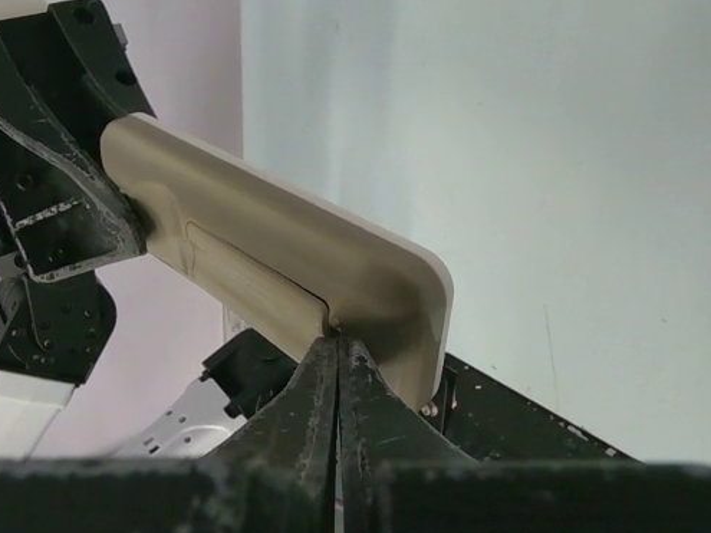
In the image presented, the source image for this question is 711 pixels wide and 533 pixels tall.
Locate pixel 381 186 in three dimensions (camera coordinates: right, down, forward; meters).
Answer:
(0.021, -0.068, 0.523)

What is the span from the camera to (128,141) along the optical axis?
0.191 meters

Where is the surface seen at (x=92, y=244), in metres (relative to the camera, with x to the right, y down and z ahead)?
(-0.093, -0.008, 0.216)

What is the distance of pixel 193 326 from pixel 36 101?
61.4cm

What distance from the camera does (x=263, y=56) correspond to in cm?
63.2

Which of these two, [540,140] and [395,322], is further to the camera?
[540,140]

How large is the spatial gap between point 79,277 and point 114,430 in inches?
20.79

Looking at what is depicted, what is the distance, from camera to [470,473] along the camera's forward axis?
0.034 metres

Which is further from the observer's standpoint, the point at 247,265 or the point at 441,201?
the point at 441,201

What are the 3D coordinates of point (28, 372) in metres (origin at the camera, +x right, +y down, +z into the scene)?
(-0.182, 0.059, 0.336)

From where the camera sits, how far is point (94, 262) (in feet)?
0.719

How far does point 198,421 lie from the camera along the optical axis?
46.7 cm

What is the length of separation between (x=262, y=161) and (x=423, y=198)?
0.250 meters

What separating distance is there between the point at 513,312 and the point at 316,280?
0.312 m

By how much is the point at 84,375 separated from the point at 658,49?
1.196ft

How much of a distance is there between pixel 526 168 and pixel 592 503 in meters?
0.392

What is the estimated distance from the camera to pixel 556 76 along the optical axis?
37.5 cm

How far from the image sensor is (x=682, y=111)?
12.66 inches

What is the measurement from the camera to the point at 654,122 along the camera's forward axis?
0.334 m

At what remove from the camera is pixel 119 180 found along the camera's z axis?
0.196 m

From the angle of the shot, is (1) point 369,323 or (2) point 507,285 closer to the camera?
(1) point 369,323

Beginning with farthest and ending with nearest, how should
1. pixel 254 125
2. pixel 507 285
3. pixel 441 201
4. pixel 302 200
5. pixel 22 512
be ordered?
1. pixel 254 125
2. pixel 441 201
3. pixel 507 285
4. pixel 302 200
5. pixel 22 512

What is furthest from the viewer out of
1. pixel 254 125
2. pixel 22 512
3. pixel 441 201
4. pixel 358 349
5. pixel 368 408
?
pixel 254 125
